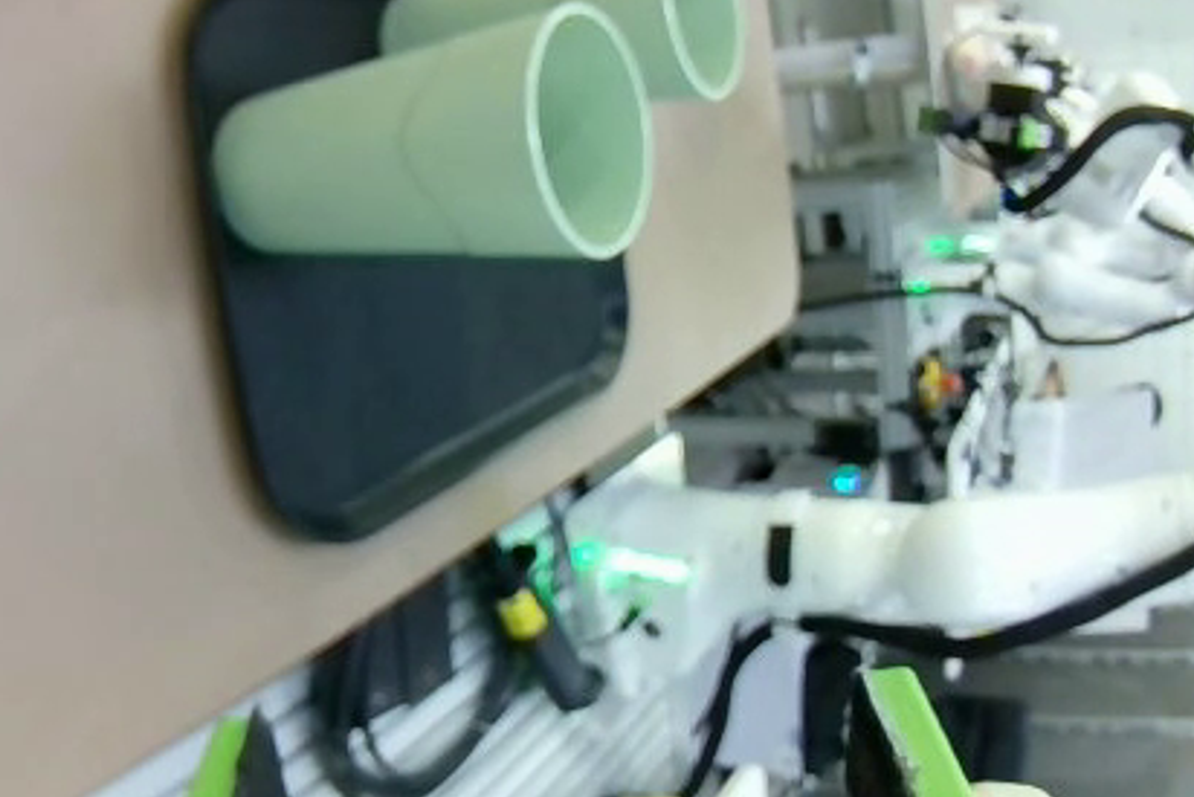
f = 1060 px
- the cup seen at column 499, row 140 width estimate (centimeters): 7.3
